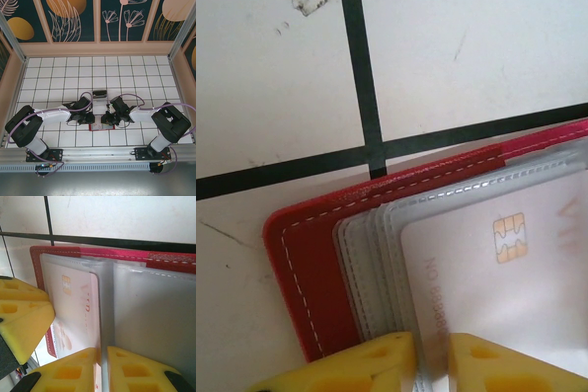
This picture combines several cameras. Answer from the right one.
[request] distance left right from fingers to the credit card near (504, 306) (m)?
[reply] 0.019 to the right
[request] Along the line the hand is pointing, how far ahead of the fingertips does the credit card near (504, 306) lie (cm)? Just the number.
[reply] 0.9
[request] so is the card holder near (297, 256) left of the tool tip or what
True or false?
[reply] True.
